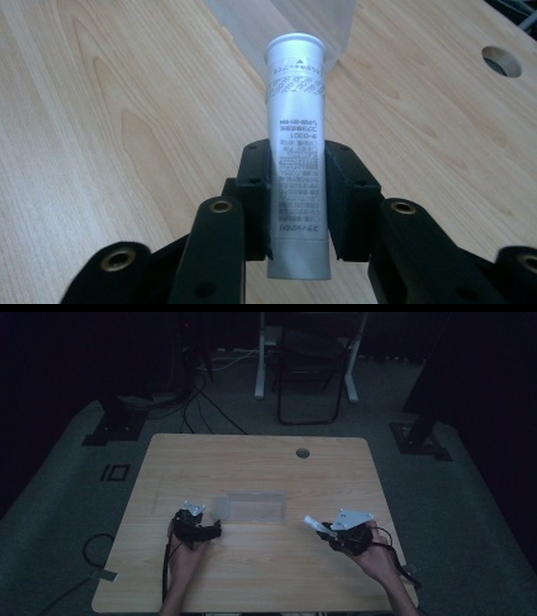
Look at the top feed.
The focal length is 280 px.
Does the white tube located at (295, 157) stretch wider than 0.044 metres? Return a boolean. False
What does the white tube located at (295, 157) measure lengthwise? About 0.09 metres.
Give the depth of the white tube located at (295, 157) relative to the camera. Roughly 0.10 metres.
